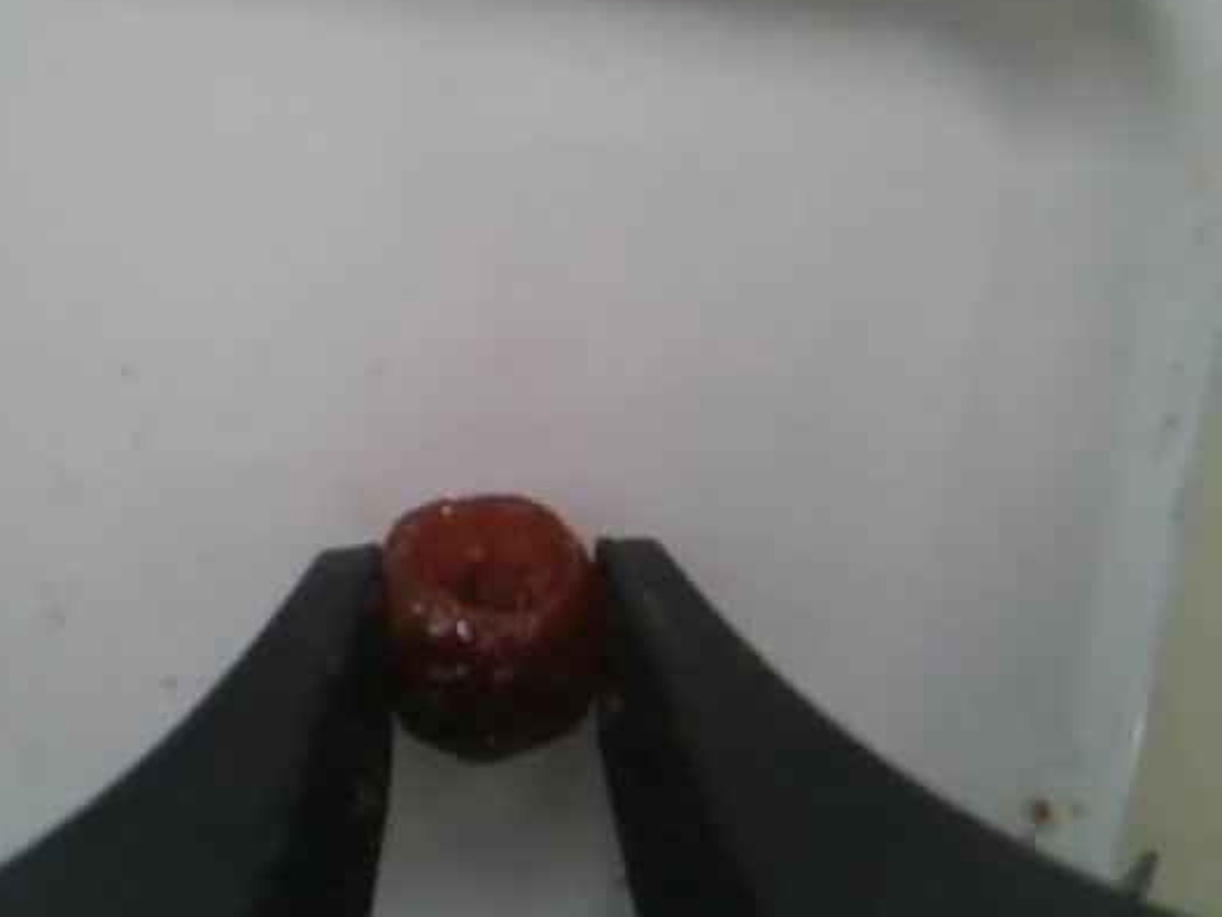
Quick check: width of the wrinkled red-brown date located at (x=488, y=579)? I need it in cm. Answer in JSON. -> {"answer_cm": 2.0}
